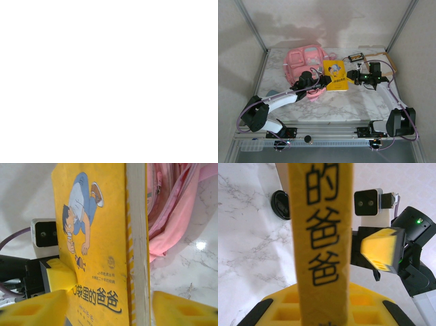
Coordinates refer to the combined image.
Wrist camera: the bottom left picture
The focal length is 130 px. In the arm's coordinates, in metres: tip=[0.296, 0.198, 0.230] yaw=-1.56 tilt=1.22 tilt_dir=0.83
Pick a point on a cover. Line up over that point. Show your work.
Cover: at (98, 247)
Where the gripper would land: (117, 296)
Offset right in the picture ≈ -0.012 m
Offset up in the picture ≈ 0.037 m
Picture right, in the arm's axes = (cos(yaw), sin(yaw)) = (cos(-1.56), sin(-1.56)) = (0.011, -1.000)
Picture up, in the arm's axes = (-sin(yaw), cos(yaw)) = (1.000, 0.011)
Move = offset right × picture right + offset up × picture up = -0.012 × (0.011, -1.000) + 0.037 × (1.000, 0.011) = (0.037, 0.012) m
New position = tip + move = (0.296, 0.198) + (0.037, 0.012) = (0.333, 0.210) m
Distance to move = √(0.037² + 0.012²) = 0.039 m
Lined up before the move (within 0.02 m)? 0.039 ≥ 0.02, so no
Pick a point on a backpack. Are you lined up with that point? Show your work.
Backpack: at (170, 207)
Where the gripper would land: (117, 296)
Offset right in the picture ≈ -0.058 m (as if seen from straight overhead; perspective puts the point's pixel right of the landing spot)
Offset up in the picture ≈ 0.145 m
Picture right, in the arm's axes = (cos(yaw), sin(yaw)) = (cos(-1.56), sin(-1.56)) = (0.011, -1.000)
Picture up, in the arm's axes = (-sin(yaw), cos(yaw)) = (1.000, 0.011)
Move = offset right × picture right + offset up × picture up = -0.058 × (0.011, -1.000) + 0.145 × (1.000, 0.011) = (0.144, 0.060) m
New position = tip + move = (0.296, 0.198) + (0.144, 0.060) = (0.440, 0.258) m
Distance to move = √(0.144² + 0.060²) = 0.156 m
Lined up (within 0.02 m)? 0.156 ≥ 0.02, so no
